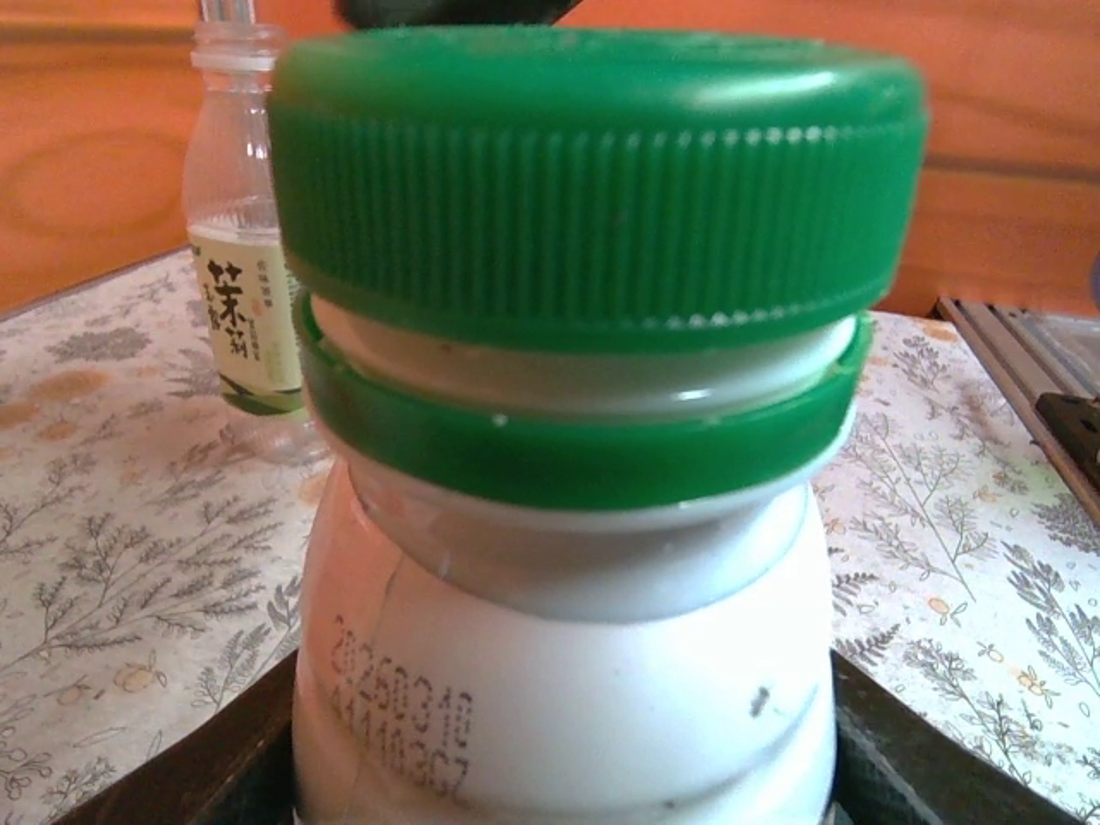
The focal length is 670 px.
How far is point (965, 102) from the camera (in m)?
0.558
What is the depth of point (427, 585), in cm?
5.9
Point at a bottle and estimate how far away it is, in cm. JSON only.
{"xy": [590, 256], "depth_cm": 4.4}
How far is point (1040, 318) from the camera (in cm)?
60.5
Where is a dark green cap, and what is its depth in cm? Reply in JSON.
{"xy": [556, 189], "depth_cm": 4.2}
